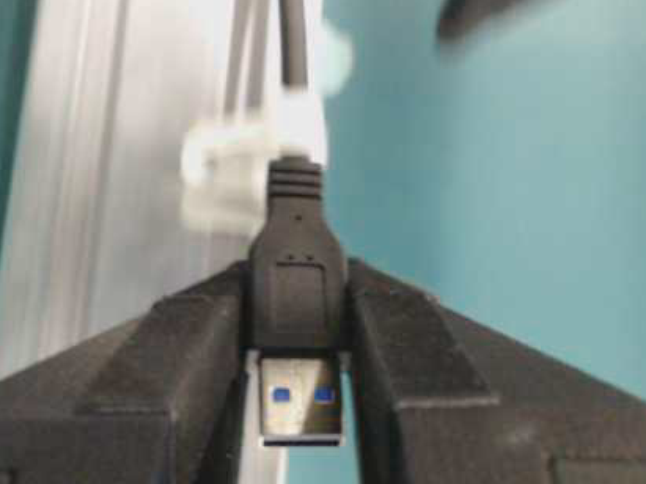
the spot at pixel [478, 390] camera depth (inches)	3
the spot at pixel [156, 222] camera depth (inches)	8
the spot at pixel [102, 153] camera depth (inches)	8
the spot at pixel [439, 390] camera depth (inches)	4
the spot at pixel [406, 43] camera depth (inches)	10
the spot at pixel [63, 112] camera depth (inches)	8
